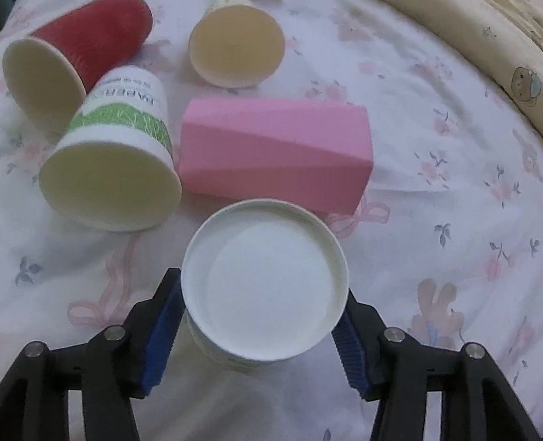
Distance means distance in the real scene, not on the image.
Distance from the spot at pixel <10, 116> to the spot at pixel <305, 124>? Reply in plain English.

The Euclidean distance from the spot at pixel <305, 124> to the spot at pixel <10, 116> measures 24.3 cm.

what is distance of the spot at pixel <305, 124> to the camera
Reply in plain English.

The spot at pixel <305, 124> lies at roughly 13.8 cm from the camera.

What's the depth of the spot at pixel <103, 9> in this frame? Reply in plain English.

The z-distance from the camera to the spot at pixel <103, 9> is 15.2 cm.

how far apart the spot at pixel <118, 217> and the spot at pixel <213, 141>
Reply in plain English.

distance from the spot at pixel <118, 217> to the spot at pixel <213, 141> is roughly 6.8 cm

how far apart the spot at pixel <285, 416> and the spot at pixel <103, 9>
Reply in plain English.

The straight-line distance between the spot at pixel <285, 416> and the spot at pixel <103, 9> is 30.2 cm.

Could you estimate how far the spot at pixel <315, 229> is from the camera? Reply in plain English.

Measured from the camera, the spot at pixel <315, 229> is 9.7 cm away.

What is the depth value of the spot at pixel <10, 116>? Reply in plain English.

The estimated depth of the spot at pixel <10, 116> from the camera is 16.1 cm.

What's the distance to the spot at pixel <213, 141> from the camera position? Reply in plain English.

The camera is separated from the spot at pixel <213, 141> by 13.5 cm.

